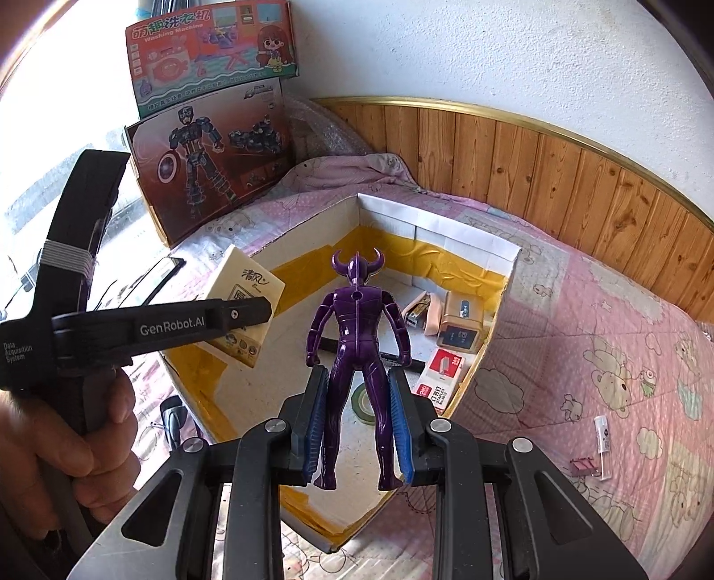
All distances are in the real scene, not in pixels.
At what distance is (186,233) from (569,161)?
2.800 feet

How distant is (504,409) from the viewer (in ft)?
0.812

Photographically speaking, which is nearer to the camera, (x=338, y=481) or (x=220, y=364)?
(x=338, y=481)

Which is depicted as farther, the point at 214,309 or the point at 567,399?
the point at 567,399

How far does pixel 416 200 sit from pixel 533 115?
337mm

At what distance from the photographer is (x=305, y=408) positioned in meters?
0.089

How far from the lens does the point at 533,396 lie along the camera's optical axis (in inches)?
9.88

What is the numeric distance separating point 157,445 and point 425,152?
737 millimetres

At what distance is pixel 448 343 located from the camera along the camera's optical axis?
303mm

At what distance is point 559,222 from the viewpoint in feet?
1.461

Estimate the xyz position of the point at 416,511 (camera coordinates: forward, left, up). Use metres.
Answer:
(0.188, -0.053, -0.185)

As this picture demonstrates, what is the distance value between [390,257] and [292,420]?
0.319m

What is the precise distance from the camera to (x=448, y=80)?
1.346ft

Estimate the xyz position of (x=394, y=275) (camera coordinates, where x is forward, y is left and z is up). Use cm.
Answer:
(39.4, -5.5, 3.9)

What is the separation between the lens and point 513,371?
278mm

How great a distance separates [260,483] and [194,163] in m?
0.692

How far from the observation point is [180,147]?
0.461m

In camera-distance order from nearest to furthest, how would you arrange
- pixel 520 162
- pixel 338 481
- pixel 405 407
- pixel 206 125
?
1. pixel 405 407
2. pixel 338 481
3. pixel 520 162
4. pixel 206 125

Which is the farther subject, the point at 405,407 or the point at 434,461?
the point at 405,407

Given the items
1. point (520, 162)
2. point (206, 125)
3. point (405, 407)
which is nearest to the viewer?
point (405, 407)

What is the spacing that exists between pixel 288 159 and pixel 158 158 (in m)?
0.389

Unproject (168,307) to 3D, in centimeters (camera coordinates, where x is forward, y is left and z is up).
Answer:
(9.1, 7.5, -0.2)

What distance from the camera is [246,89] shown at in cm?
50.3
